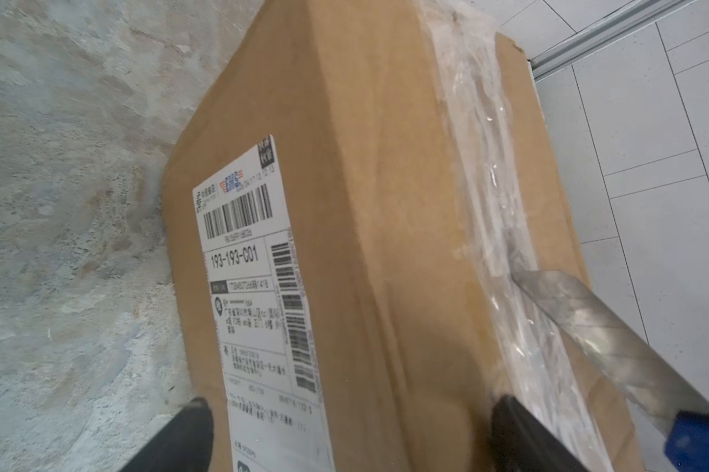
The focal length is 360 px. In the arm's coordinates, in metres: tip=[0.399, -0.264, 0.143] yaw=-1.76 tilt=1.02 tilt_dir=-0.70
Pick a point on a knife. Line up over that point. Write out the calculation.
Knife: at (636, 363)
Going straight down, the gripper lands at: (347, 417)
Error right in the image ≈ 0.067 m
Error up in the image ≈ 0.011 m
Image right, in the arm's axes = (cos(yaw), sin(yaw)) = (cos(-1.76), sin(-1.76)) = (-0.188, -0.982)
Image up, in the arm's axes = (-sin(yaw), cos(yaw)) = (0.982, -0.188)
Move = error right * image right + error up * image up = 0.067 * (-0.188, -0.982) + 0.011 * (0.982, -0.188) = (-0.002, -0.068) m
New position = tip + move = (0.399, -0.264) + (-0.002, -0.068) = (0.397, -0.332) m
Distance to move = sqrt((-0.002)^2 + (-0.068)^2) = 0.068 m
Lined up before moving (within 0.02 m)? 0.068 >= 0.02, so no
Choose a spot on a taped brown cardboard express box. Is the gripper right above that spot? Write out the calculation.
Taped brown cardboard express box: at (383, 199)
Going straight down, the gripper lands at: (347, 417)
Error right in the image ≈ -0.009 m (measured in the arm's xy plane; from this camera angle, the point appears right of the landing spot)
Error up in the image ≈ 0.047 m
Image right, in the arm's axes = (cos(yaw), sin(yaw)) = (cos(-1.76), sin(-1.76)) = (-0.188, -0.982)
Image up, in the arm's axes = (-sin(yaw), cos(yaw)) = (0.982, -0.188)
Move = error right * image right + error up * image up = -0.009 * (-0.188, -0.982) + 0.047 * (0.982, -0.188) = (0.048, 0.000) m
New position = tip + move = (0.399, -0.264) + (0.048, 0.000) = (0.447, -0.264) m
Distance to move = sqrt(0.048^2 + 0.000^2) = 0.048 m
Lined up (within 0.02 m)? 0.048 >= 0.02, so no
